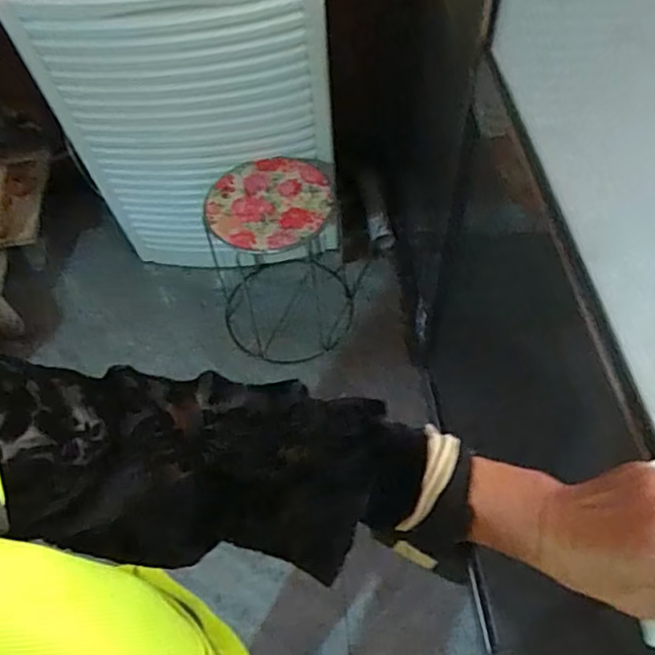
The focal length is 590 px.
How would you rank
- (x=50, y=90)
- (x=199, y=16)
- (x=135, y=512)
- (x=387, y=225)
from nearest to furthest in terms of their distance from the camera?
(x=135, y=512), (x=199, y=16), (x=50, y=90), (x=387, y=225)

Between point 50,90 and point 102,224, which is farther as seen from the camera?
point 102,224

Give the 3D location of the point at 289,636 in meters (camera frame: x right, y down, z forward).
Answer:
(-0.079, 0.640, 1.223)

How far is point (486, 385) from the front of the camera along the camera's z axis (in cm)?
183.5

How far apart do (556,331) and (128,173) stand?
127.1 cm

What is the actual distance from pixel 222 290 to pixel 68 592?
163.1 cm

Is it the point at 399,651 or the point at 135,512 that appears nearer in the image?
the point at 135,512

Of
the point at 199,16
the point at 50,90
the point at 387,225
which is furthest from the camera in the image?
the point at 387,225

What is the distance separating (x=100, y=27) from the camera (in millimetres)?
1187

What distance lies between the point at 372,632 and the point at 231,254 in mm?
1067

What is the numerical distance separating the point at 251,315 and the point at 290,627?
0.922 metres

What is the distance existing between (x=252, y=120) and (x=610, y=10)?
2.709ft

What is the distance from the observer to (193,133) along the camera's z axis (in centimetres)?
137.1

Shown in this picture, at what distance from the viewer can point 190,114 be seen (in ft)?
4.323

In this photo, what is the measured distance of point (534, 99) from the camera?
143.9cm

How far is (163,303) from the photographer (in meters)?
1.906

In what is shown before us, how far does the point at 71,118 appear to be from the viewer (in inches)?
54.58

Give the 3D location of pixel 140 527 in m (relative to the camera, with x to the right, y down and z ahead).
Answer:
(-0.100, 0.107, 0.315)

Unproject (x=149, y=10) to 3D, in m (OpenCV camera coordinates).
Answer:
(-0.349, -0.621, 1.159)

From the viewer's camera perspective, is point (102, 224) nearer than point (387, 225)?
No

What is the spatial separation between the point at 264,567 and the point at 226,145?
0.970m

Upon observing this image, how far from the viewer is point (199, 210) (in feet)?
5.274

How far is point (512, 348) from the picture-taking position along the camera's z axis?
178.8 centimetres
